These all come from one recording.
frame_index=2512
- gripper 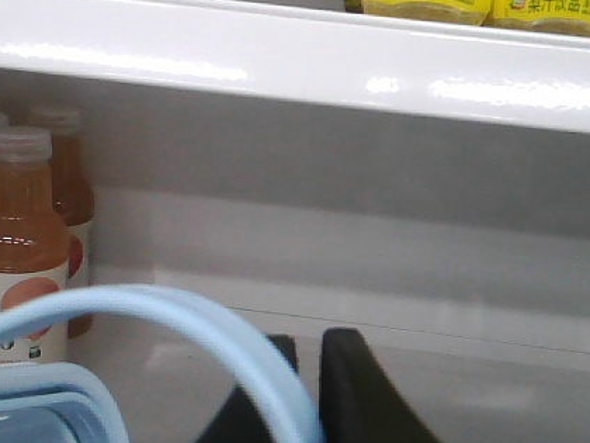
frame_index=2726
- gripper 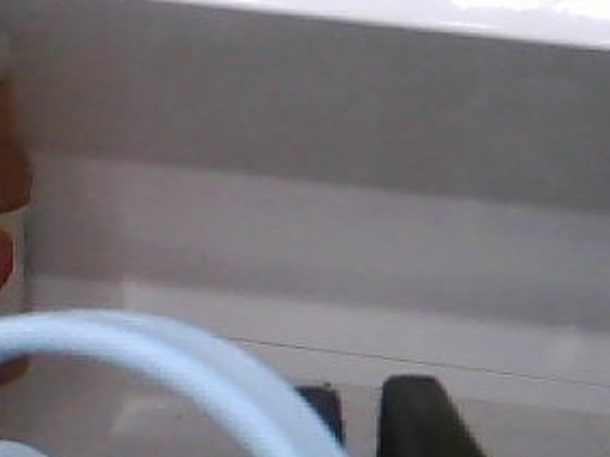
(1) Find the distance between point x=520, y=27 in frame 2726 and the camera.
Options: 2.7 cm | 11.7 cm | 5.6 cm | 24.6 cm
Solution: 24.6 cm
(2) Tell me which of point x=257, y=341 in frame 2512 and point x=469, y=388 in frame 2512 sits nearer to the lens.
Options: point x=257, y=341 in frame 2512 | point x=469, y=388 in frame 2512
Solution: point x=257, y=341 in frame 2512
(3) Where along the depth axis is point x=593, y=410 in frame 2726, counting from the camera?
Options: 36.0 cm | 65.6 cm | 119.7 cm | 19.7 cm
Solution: 65.6 cm
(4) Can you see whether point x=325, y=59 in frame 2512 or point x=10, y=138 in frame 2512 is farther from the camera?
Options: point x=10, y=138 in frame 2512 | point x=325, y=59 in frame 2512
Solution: point x=10, y=138 in frame 2512
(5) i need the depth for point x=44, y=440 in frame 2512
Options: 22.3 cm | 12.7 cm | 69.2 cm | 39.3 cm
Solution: 22.3 cm
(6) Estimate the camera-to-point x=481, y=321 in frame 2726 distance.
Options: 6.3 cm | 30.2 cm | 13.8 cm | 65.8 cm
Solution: 65.8 cm
